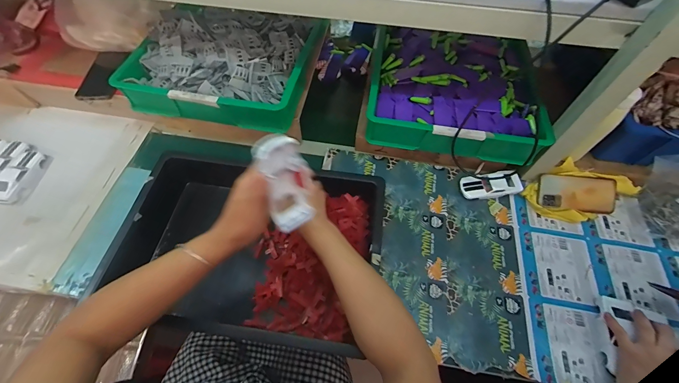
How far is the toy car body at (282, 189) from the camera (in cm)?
38.7
